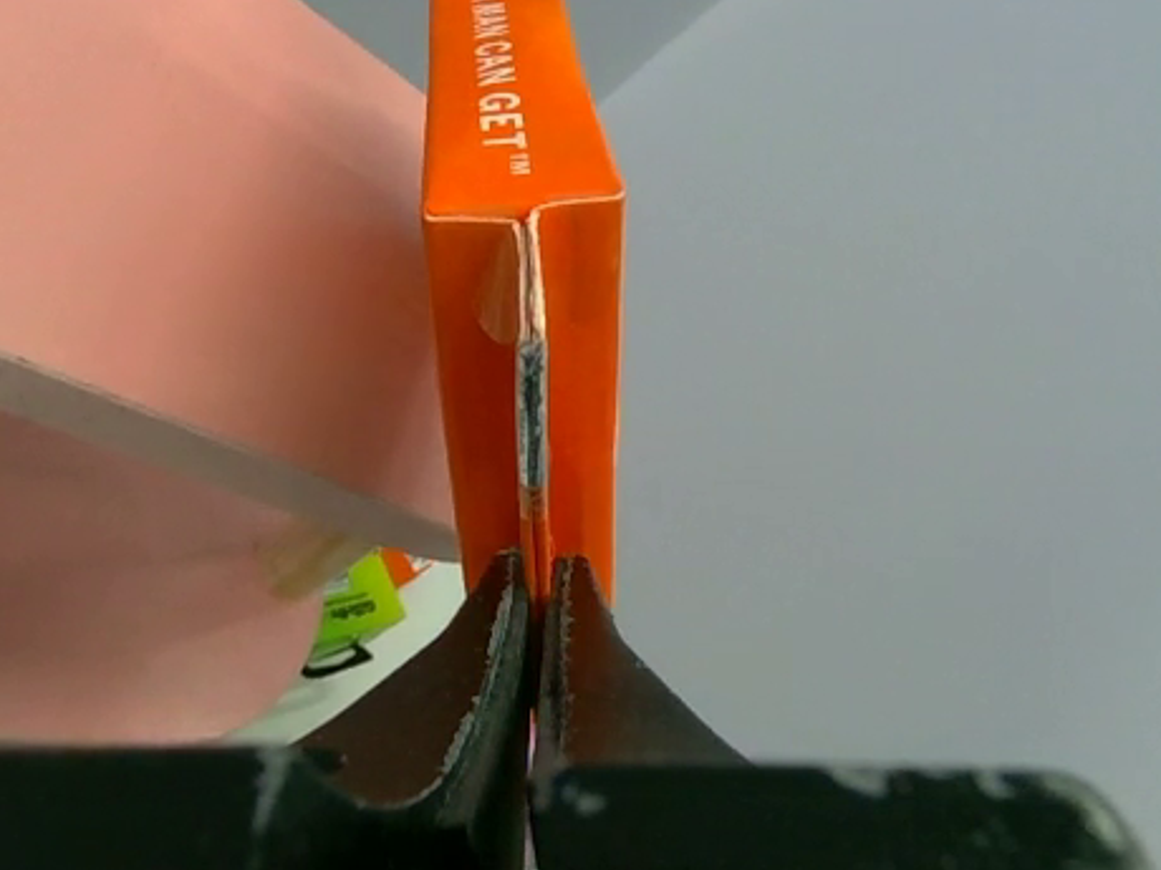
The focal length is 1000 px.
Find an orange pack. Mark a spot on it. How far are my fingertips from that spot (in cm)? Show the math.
Where the fingertips would meet: at (552, 572), depth ~ 14.9 cm
Orange pack: at (521, 180), depth ~ 12.1 cm
Forward = object depth - fingertip depth = 12.1 - 14.9 = -2.8 cm
Right of the fingertips ~ -0.3 cm
Down from the fingertips ~ -5.1 cm
Distance = sqrt(forward**2 + right**2 + down**2) = sqrt((-2.8)**2 + (-0.3)**2 + (-5.1)**2) = 5.8 cm
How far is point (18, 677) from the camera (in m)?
0.31
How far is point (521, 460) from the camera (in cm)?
12.4
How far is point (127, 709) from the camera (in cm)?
32.6
